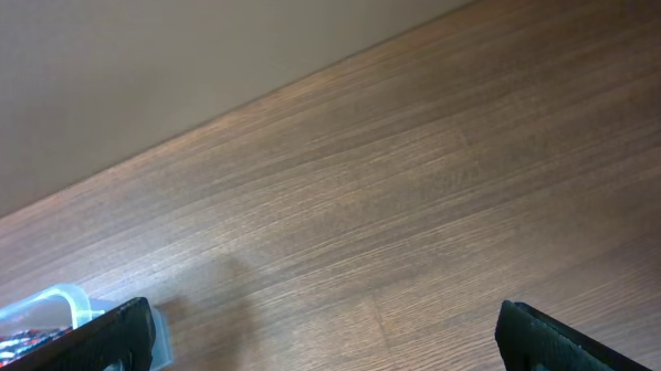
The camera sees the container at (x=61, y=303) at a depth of 17.1 in.
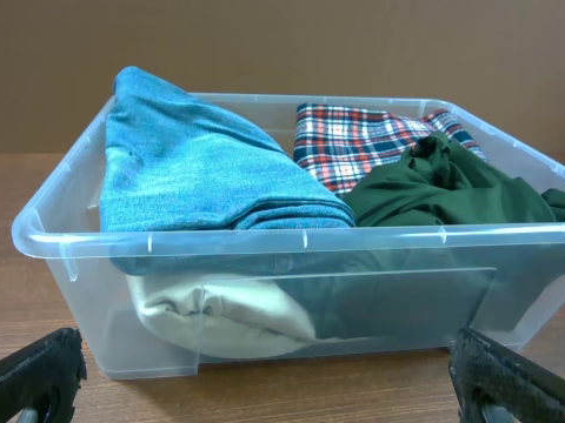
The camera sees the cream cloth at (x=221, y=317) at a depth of 9.2 in.
